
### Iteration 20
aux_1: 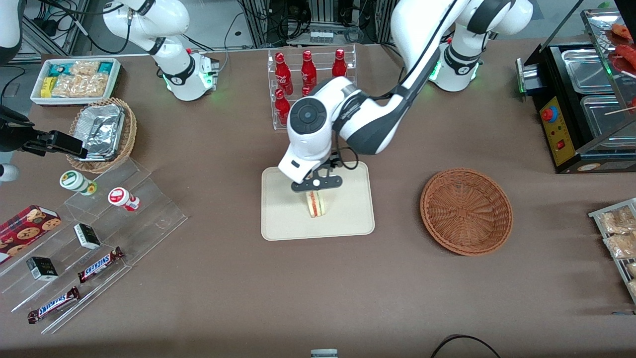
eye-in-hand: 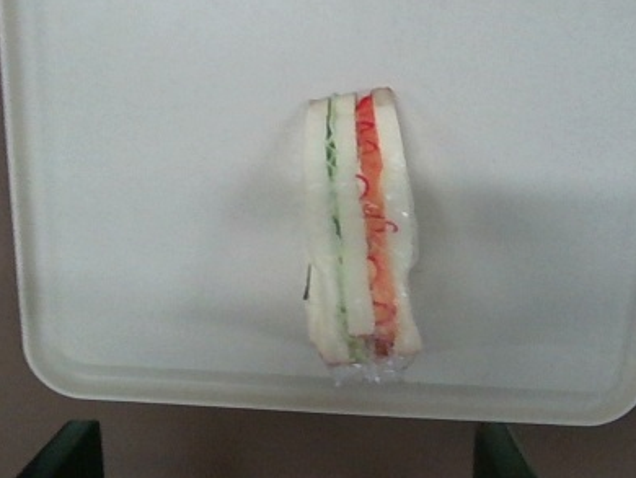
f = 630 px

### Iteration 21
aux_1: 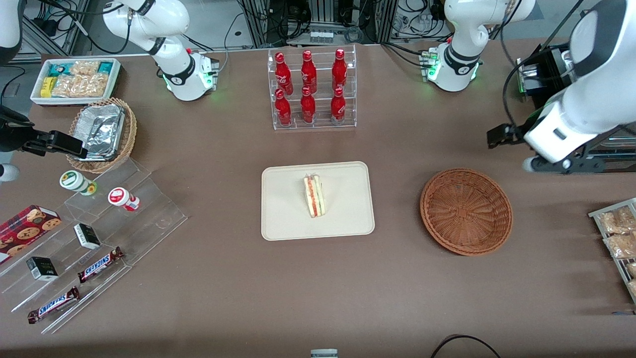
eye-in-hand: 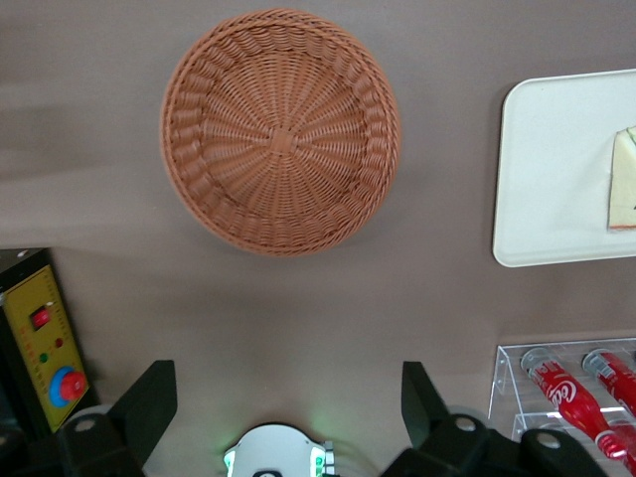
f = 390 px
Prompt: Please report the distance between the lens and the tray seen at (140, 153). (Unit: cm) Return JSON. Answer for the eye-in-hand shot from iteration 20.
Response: {"estimate_cm": 35.6}

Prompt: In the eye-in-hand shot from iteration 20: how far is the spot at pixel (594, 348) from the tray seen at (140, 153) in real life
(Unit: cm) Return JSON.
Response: {"estimate_cm": 29.1}

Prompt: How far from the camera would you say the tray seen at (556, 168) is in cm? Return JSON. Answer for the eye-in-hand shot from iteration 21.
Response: {"estimate_cm": 53.9}

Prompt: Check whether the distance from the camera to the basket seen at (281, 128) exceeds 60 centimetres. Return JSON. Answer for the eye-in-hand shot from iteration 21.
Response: {"estimate": false}

